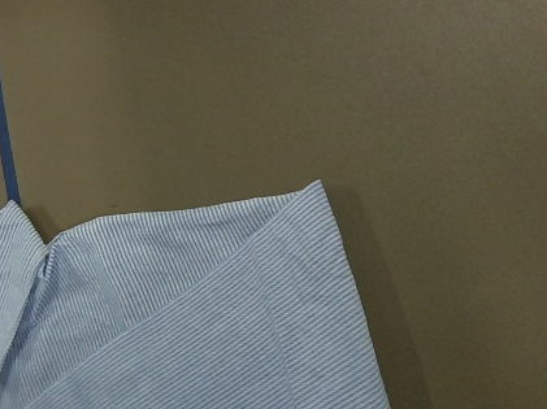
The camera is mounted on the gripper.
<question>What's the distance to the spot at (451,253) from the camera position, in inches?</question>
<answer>12.4 in</answer>
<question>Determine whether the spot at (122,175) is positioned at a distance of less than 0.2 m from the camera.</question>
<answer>nope</answer>
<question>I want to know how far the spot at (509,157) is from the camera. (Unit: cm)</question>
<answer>31.4 cm</answer>
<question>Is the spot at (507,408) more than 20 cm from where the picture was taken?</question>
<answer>yep</answer>
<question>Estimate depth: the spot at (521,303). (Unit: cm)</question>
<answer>30.3 cm</answer>
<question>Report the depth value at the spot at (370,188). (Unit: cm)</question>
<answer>32.9 cm</answer>
